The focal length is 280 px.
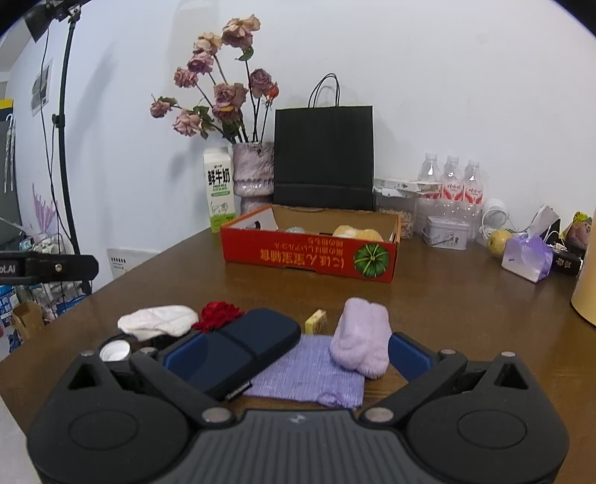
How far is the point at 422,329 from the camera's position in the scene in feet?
1.056

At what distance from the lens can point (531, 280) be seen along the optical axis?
1.388 feet

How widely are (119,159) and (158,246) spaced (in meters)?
0.440

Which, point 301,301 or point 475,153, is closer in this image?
point 301,301

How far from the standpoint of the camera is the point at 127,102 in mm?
834

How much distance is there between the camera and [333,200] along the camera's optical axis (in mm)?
664

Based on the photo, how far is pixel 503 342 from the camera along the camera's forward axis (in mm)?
278

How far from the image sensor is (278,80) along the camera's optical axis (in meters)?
0.680

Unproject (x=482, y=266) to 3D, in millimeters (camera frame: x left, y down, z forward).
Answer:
(-393, -5, 501)

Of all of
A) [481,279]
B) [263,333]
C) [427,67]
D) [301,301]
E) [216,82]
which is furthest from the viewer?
[216,82]

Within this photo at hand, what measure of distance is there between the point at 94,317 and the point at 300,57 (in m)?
0.815

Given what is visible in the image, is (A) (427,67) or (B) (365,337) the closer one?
(B) (365,337)

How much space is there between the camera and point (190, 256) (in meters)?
0.582

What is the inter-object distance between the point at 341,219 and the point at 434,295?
0.323 meters

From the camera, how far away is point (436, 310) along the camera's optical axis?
359 millimetres

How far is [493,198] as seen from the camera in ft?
2.056

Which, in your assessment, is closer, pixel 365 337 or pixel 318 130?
pixel 365 337

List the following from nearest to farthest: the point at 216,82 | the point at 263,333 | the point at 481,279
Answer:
the point at 263,333 → the point at 481,279 → the point at 216,82

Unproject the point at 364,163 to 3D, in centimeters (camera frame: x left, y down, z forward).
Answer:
(-15.3, -24.6, 60.2)

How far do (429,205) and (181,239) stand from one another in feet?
2.850

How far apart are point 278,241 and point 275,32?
68.3 centimetres

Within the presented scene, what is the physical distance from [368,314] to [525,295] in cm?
36.3

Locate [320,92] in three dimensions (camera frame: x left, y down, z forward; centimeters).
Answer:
(-6.0, -49.8, 66.5)
